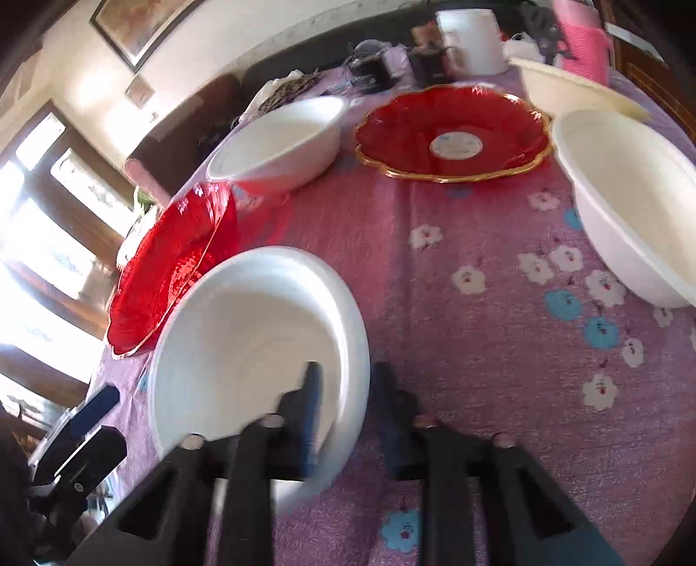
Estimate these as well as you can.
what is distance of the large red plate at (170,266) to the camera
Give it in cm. The camera is 27.1 centimeters from the large red plate at (170,266).
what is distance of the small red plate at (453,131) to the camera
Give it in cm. The camera is 18.8 centimeters from the small red plate at (453,131).
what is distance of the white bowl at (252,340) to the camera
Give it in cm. The camera is 15.0 centimeters from the white bowl at (252,340).
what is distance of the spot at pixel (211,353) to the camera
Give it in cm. The camera is 14.6 centimeters from the spot at pixel (211,353).
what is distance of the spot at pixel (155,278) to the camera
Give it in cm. The camera is 26.5 centimeters from the spot at pixel (155,278).
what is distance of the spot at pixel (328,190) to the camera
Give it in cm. The camera is 21.0 centimeters from the spot at pixel (328,190).
